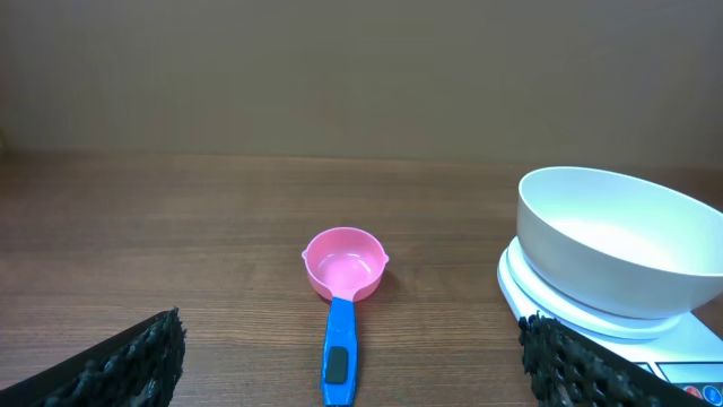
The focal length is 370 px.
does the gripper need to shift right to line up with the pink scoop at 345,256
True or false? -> false
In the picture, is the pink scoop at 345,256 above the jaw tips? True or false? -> true
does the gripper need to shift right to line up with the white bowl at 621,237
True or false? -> true
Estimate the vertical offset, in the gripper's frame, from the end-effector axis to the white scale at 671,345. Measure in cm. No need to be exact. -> 15 cm down
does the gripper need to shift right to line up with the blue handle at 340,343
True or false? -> false
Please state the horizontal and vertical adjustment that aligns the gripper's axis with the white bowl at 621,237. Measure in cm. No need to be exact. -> 26 cm right, 11 cm down
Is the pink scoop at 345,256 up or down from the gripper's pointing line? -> down
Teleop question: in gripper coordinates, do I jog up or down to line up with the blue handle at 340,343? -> down
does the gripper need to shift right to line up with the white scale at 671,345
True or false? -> true
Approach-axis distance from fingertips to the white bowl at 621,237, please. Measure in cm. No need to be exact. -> around 24 cm
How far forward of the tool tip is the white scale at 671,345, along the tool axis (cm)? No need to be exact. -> around 14 cm
